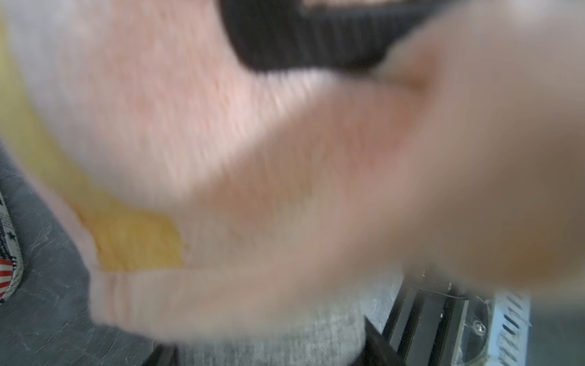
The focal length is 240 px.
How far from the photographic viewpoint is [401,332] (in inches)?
9.14

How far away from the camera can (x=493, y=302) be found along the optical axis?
10.66 inches

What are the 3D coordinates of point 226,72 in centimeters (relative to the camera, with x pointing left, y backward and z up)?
(1.4, -4.9, 2.2)

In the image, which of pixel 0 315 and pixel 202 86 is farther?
pixel 0 315

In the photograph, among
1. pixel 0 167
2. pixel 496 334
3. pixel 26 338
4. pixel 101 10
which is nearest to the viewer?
pixel 101 10

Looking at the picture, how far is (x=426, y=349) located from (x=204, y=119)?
0.280 m

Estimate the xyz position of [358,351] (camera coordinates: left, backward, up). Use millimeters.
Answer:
(-20, -73, -48)

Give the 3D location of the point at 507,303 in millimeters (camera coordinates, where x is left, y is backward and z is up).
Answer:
(-234, -276, -123)

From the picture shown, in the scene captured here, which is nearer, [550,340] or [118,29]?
[118,29]

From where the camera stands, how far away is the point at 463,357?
23.5 cm

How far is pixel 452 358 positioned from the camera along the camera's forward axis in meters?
0.232

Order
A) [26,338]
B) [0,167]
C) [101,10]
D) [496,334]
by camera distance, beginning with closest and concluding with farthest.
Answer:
[101,10], [26,338], [0,167], [496,334]

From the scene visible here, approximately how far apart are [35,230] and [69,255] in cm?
3.6

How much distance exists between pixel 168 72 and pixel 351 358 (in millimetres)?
86

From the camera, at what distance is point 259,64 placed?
4.9 cm

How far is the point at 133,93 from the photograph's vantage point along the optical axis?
1.79 inches

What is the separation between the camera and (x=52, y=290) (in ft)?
0.548

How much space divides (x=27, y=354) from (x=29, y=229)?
88mm

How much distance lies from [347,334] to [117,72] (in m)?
0.084

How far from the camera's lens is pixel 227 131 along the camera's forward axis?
0.169 ft

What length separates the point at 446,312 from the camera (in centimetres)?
25.2

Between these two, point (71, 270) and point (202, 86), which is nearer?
point (202, 86)

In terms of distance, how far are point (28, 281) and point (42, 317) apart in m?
0.030
